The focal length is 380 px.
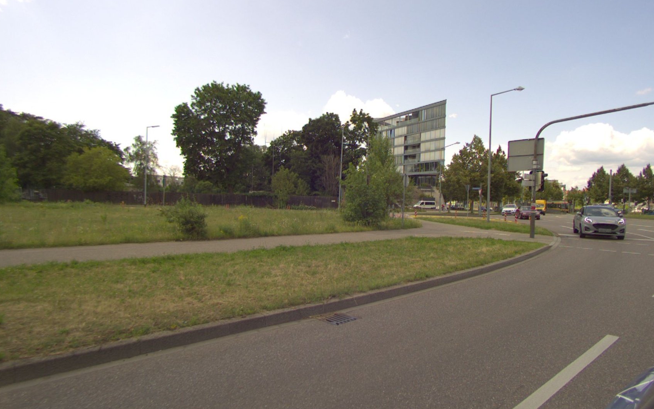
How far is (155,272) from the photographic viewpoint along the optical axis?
7259mm

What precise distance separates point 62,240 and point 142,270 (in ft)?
14.8

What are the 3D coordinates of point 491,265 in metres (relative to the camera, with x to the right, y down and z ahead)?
(3.97, 1.41, 9.26)

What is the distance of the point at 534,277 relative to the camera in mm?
8195

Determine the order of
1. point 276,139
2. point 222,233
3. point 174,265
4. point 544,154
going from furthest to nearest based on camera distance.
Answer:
1. point 276,139
2. point 544,154
3. point 222,233
4. point 174,265

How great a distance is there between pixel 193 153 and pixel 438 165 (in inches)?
1561

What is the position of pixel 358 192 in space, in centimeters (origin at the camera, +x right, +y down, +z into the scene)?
(161, -59, 1951)

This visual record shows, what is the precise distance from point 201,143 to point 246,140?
721 cm

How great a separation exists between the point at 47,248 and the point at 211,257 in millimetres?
4327

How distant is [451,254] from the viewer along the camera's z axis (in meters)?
10.6

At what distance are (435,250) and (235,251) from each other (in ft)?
19.2

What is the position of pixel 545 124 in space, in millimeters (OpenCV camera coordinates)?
(10218, -3594, 18031)

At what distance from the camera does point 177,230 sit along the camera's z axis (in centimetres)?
1228

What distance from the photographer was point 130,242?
36.5 feet

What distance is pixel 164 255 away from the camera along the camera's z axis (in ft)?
28.1

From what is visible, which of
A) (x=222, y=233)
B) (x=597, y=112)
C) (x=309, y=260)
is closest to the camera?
(x=309, y=260)

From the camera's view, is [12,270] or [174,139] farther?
[174,139]

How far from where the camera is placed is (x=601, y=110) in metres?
16.6

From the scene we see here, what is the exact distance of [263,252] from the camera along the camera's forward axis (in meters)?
9.98

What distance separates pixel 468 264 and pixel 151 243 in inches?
341

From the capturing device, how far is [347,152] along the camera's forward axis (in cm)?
5872

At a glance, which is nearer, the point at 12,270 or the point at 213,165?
the point at 12,270

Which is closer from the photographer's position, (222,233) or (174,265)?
(174,265)
